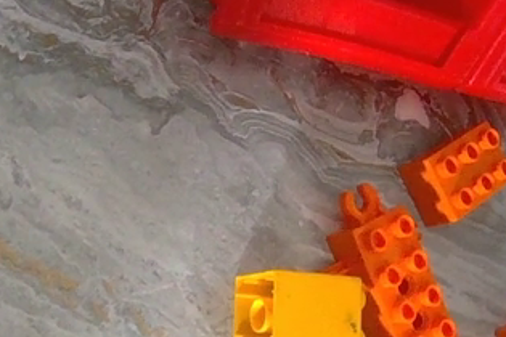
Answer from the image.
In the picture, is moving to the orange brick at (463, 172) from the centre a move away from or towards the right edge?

towards

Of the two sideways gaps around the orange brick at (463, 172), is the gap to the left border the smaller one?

no

